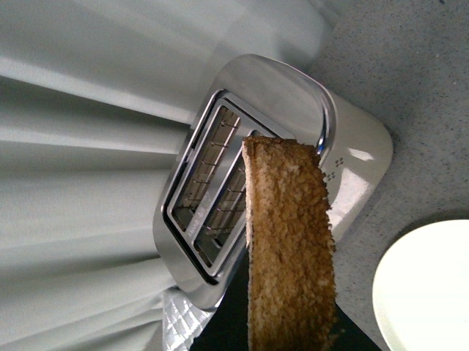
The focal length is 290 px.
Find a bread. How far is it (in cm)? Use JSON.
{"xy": [292, 287], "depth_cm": 6.1}
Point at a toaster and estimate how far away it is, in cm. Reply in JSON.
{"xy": [258, 96], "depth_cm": 25.9}
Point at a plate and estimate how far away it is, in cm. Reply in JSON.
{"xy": [421, 283], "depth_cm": 31.8}
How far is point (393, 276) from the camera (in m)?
0.332
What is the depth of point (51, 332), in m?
0.452
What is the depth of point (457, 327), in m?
0.294
